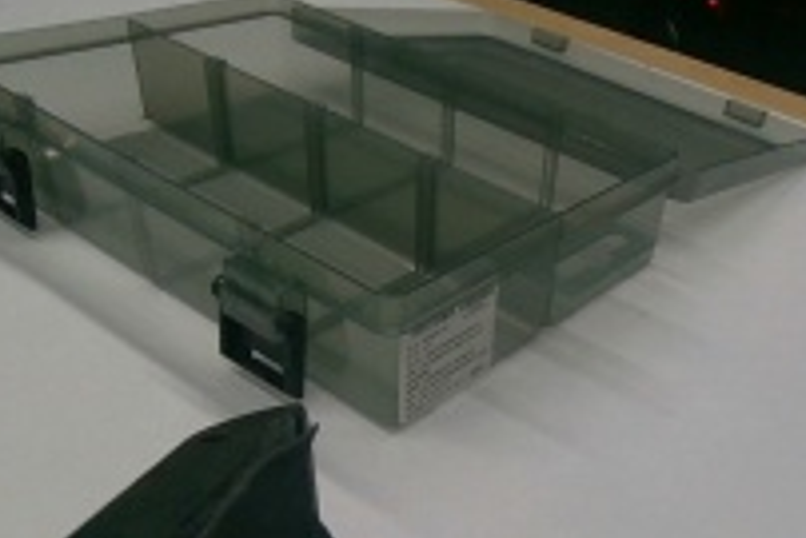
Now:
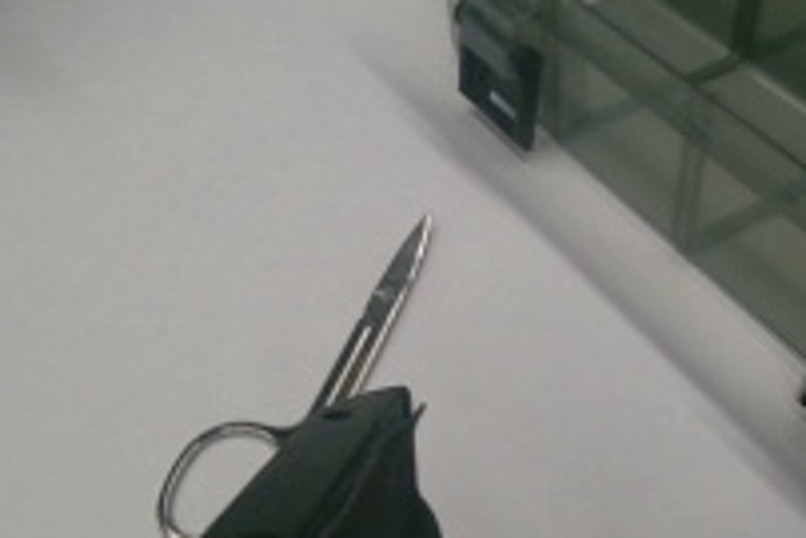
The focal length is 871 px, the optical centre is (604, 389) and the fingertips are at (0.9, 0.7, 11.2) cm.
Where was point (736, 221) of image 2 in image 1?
[202, 262]
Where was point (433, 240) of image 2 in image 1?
out of view
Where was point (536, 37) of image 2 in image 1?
[21, 142]
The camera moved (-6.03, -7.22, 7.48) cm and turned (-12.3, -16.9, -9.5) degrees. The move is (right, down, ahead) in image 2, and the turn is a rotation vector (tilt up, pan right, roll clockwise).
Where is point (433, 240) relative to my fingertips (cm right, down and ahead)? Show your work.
In image 1: out of view, so can't triangulate
Estimated depth ≈ 19.1 cm
Right of the camera = (x − centre x) × depth ÷ focal length = (433 − 604) × 19.1 ÷ 871 = -3.7 cm
Down from the camera = (y − centre y) × depth ÷ focal length = (240 − 389) × 19.1 ÷ 871 = -3.3 cm
From the fingertips = (right, down, depth) − fingertips = (-3.7, -3.3, 19.1) − (0.9, 0.7, 11.2) = (-4.6, -4.0, 7.9) cm
Is that point where the fingertips would close? no
